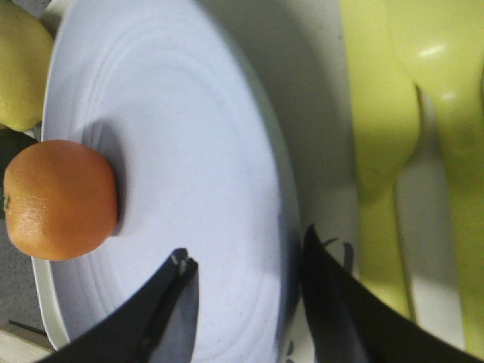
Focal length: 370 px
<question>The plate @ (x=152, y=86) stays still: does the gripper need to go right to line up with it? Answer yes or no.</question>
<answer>No</answer>
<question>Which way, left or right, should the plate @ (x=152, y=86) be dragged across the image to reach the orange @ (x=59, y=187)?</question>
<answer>Left</answer>
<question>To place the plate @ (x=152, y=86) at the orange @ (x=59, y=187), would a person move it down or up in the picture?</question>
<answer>Down</answer>
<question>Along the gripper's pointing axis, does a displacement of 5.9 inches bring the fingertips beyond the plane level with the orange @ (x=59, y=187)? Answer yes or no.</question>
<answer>Yes</answer>
